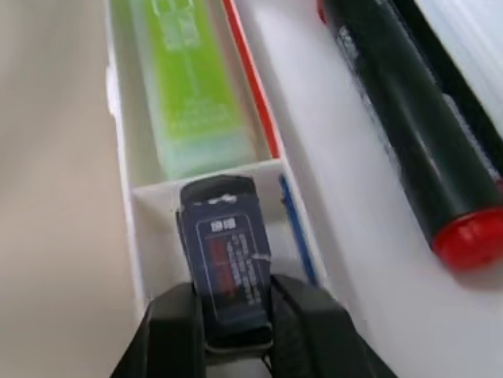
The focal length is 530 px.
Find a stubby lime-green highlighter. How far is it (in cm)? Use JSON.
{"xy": [201, 130], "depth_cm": 12.4}
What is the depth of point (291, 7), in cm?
15.6
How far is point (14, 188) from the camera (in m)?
0.16
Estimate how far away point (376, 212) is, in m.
0.12
